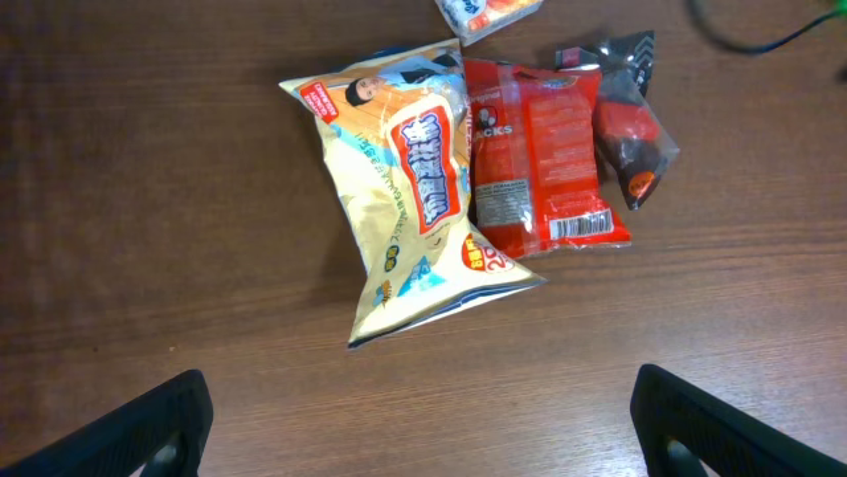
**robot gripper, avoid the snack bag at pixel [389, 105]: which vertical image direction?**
Down.

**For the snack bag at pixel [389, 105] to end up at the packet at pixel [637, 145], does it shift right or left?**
Right.

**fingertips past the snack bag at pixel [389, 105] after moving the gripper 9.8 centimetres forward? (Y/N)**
N.

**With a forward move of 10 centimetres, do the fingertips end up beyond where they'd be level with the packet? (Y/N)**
N.

